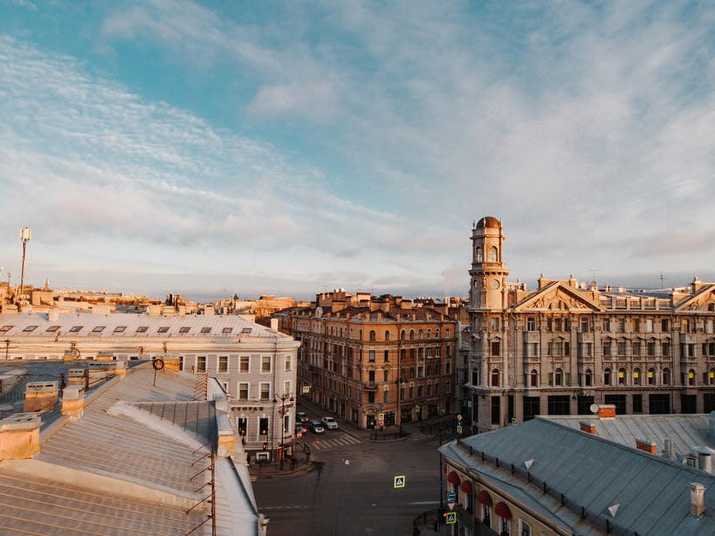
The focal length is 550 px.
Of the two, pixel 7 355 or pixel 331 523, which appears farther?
pixel 7 355

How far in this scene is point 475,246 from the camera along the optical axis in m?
66.8

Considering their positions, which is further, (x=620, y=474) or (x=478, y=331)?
(x=478, y=331)

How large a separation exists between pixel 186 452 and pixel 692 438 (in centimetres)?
2719

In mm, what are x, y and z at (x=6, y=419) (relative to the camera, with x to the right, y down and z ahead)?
(-9359, 4057, 15115)

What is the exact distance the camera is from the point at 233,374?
56073 millimetres

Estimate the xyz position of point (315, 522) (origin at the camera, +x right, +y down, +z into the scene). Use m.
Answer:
(-3.00, 18.42, 39.61)

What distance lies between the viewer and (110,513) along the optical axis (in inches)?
528

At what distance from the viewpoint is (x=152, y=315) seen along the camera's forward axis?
206ft

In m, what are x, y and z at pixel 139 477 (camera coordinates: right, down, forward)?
(-6.20, 6.00, 15.96)

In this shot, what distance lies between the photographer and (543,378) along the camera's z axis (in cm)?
6508

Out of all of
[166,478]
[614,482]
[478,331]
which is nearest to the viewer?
[166,478]

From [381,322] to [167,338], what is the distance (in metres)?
26.6

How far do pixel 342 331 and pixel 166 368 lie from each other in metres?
36.8

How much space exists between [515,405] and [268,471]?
29698 millimetres

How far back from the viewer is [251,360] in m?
56.4

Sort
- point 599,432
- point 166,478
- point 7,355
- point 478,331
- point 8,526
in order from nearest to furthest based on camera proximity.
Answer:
point 8,526
point 166,478
point 599,432
point 7,355
point 478,331

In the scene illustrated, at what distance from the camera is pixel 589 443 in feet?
82.0

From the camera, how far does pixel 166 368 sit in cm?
4171

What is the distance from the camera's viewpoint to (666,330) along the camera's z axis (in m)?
67.4

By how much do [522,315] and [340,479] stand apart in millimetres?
29621

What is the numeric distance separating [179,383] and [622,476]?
27291 mm

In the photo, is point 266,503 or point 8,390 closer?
point 8,390
